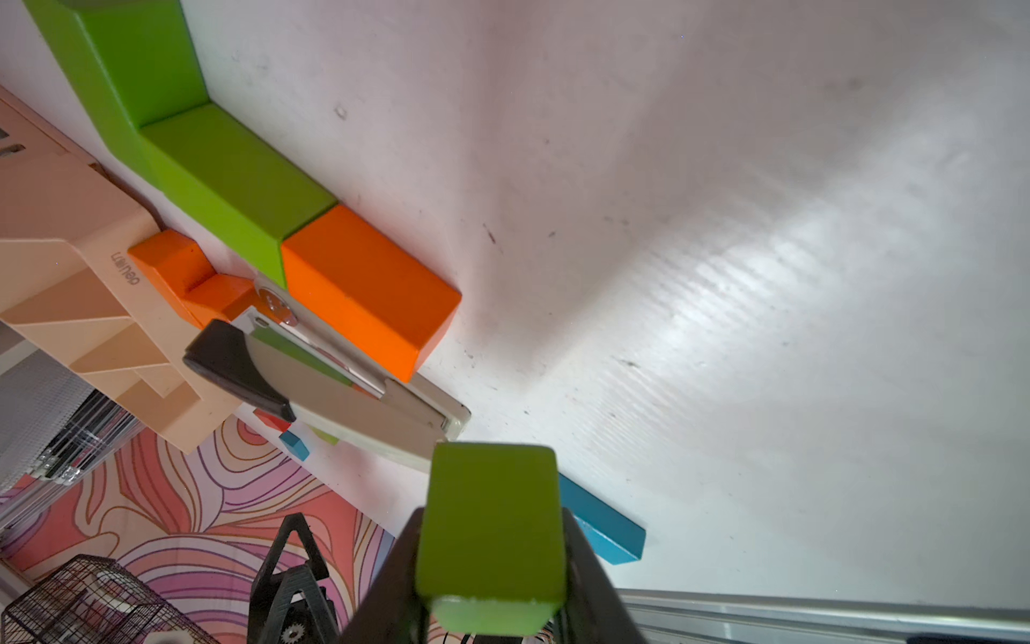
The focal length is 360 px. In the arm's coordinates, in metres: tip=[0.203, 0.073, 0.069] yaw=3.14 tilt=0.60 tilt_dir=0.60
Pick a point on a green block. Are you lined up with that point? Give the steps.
Green block: pixel (491, 542)
Spot straight below the gripper: (501, 527)
Offset right in the picture ≈ 0.002 m
Offset up in the picture ≈ 0.020 m, after correcting for the viewing angle (in raw pixels, the point is below the landing spot)
Picture right, in the arm's axes = (cos(yaw), sin(yaw)) = (cos(3.14), sin(3.14)) = (-1.000, 0.002)
Picture up, in the arm's axes = (-sin(yaw), cos(yaw)) = (-0.002, -1.000)
Move = offset right · picture right + offset up · picture up = 0.002 · (-1.000, 0.002) + 0.020 · (-0.002, -1.000) = (-0.002, -0.020) m
New position = tip + move = (0.203, 0.073) + (-0.002, -0.020) = (0.201, 0.053) m
Length of the move = √((-0.002)² + (-0.020)²) = 0.02010 m
Lined up (within 0.02 m)? 0.02010 ≥ 0.02, so no
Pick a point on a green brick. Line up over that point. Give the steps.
Green brick: pixel (119, 43)
Spot straight below the gripper: (501, 527)
Offset right in the picture ≈ -0.152 m
Offset up in the picture ≈ 0.081 m
Picture right, in the arm's axes = (cos(yaw), sin(yaw)) = (cos(3.14), sin(3.14)) = (-1.000, 0.002)
Picture up, in the arm's axes = (-sin(yaw), cos(yaw)) = (-0.002, -1.000)
Move = offset right · picture right + offset up · picture up = -0.152 · (-1.000, 0.002) + 0.081 · (-0.002, -1.000) = (0.152, -0.081) m
New position = tip + move = (0.203, 0.073) + (0.152, -0.081) = (0.355, -0.008) m
Length of the move = √(0.152² + (-0.081)²) = 0.172 m
Lined up to begin with (within 0.02 m)? 0.172 ≥ 0.02, so no
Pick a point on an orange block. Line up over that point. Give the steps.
Orange block: pixel (362, 285)
Spot straight below the gripper: (501, 527)
Offset right in the picture ≈ -0.076 m
Offset up in the picture ≈ 0.021 m
Picture right, in the arm's axes = (cos(yaw), sin(yaw)) = (cos(3.14), sin(3.14)) = (-1.000, 0.002)
Picture up, in the arm's axes = (-sin(yaw), cos(yaw)) = (-0.002, -1.000)
Move = offset right · picture right + offset up · picture up = -0.076 · (-1.000, 0.002) + 0.021 · (-0.002, -1.000) = (0.076, -0.021) m
New position = tip + move = (0.203, 0.073) + (0.076, -0.021) = (0.279, 0.052) m
Length of the move = √(0.076² + (-0.021)²) = 0.079 m
Lined up to begin with (within 0.02 m)? 0.079 ≥ 0.02, so no
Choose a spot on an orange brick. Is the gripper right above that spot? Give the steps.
Orange brick: pixel (227, 293)
Spot straight below the gripper: (501, 527)
Offset right in the picture ≈ -0.228 m
Offset up in the picture ≈ -0.052 m, after correcting for the viewing angle (in raw pixels, the point is above the landing spot)
Picture right, in the arm's axes = (cos(yaw), sin(yaw)) = (cos(3.14), sin(3.14)) = (-1.000, 0.002)
Picture up, in the arm's axes = (-sin(yaw), cos(yaw)) = (-0.002, -1.000)
Move = offset right · picture right + offset up · picture up = -0.228 · (-1.000, 0.002) + (-0.052) · (-0.002, -1.000) = (0.228, 0.052) m
New position = tip + move = (0.203, 0.073) + (0.228, 0.052) = (0.431, 0.125) m
Length of the move = √(0.228² + 0.052²) = 0.234 m
Lined up (within 0.02 m)? 0.234 ≥ 0.02, so no
